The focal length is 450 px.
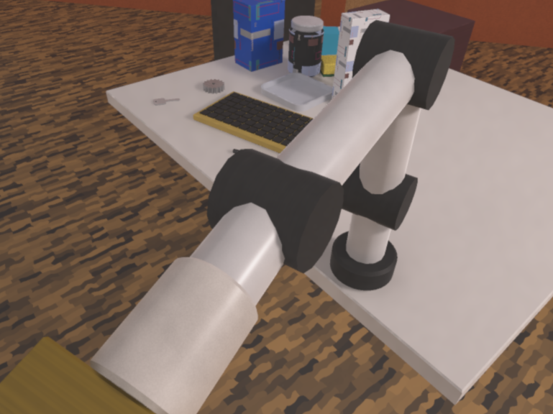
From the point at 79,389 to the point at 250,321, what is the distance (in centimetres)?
9.0

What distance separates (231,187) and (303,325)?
4.230 feet

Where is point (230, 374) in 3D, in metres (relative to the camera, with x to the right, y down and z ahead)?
(-0.140, 0.510, 1.357)

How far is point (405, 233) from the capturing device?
65.3cm

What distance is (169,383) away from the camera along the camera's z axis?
0.692ft

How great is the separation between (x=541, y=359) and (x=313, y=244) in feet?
4.859

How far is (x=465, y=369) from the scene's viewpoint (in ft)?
1.606

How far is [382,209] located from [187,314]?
0.310 meters

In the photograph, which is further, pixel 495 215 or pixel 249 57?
pixel 249 57

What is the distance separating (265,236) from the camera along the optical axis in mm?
266

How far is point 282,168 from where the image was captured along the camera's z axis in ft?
0.945

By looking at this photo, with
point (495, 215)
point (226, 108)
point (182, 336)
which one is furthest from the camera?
point (226, 108)

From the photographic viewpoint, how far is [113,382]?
0.208 metres

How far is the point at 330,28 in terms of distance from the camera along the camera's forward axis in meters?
1.160

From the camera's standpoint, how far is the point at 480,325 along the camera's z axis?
53.4cm

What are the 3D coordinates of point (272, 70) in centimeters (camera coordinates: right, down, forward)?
(-1.0, -33.2, 108.4)

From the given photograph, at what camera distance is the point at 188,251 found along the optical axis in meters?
1.746

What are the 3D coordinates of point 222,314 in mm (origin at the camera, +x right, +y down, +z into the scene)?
(-28, 56, 234)

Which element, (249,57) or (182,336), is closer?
(182,336)

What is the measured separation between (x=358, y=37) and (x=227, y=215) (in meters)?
0.694

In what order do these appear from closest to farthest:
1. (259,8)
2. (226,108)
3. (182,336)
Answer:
1. (182,336)
2. (226,108)
3. (259,8)

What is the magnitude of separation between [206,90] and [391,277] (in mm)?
612
